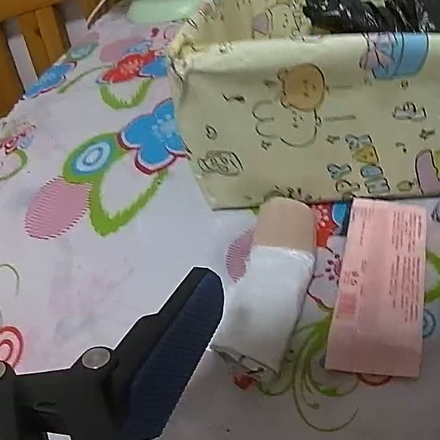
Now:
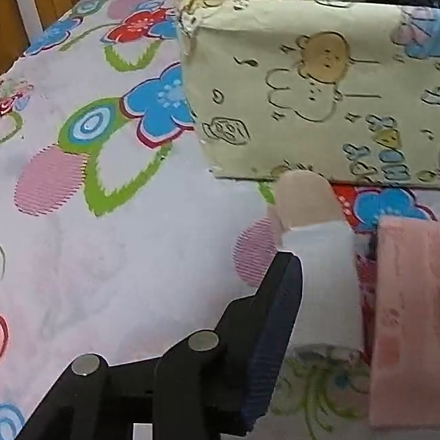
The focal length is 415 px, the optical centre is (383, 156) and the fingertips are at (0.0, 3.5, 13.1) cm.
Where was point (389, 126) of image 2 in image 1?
[366, 143]
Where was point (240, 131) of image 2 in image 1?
[233, 162]
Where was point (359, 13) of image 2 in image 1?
[330, 44]
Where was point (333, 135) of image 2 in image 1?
[317, 157]
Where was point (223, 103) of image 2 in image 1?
[215, 138]
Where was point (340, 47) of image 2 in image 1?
[316, 76]
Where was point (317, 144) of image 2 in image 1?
[303, 168]
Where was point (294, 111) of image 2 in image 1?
[280, 139]
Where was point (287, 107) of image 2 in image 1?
[273, 136]
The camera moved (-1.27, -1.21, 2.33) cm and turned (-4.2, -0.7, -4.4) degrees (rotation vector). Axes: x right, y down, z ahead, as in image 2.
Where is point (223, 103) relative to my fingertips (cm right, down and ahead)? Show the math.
Match in image 1: (215, 138)
Lens distortion: too large to triangulate
Depth by eye ≈ 16.2 cm
Right of the camera ≈ -6.6 cm
Down from the camera ≈ -2.2 cm
From the fingertips = (right, down, depth) − fingertips = (-6.6, -2.2, 16.2) − (0.0, 3.5, 13.1) = (-6.6, -5.7, 3.1) cm
Between the fingers? no
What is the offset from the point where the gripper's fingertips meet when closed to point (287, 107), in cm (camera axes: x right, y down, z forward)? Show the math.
Match in image 1: (273, 136)
Lens distortion: too large to triangulate
Depth by eye ≈ 16.7 cm
Right of the camera = (x − centre x) × depth ÷ focal length = (287 − 383) × 16.7 ÷ 415 = -3.9 cm
Down from the camera = (y − centre y) × depth ÷ focal length = (107 − 156) × 16.7 ÷ 415 = -2.0 cm
From the fingertips = (right, down, depth) − fingertips = (-3.9, -2.0, 16.7) − (0.0, 3.5, 13.1) = (-3.9, -5.5, 3.6) cm
Between the fingers? no
